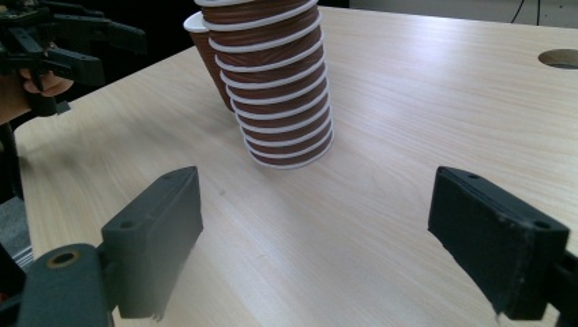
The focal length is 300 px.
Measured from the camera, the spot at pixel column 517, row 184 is 21 cm away.
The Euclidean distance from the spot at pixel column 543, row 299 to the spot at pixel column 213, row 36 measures 22 cm.
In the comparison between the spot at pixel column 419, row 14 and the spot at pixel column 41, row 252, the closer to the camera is the spot at pixel column 41, row 252.
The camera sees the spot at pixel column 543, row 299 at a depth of 7 cm.
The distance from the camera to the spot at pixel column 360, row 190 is 24 cm.
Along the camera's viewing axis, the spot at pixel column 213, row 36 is 21 cm out.
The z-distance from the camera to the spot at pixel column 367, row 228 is 21 cm.
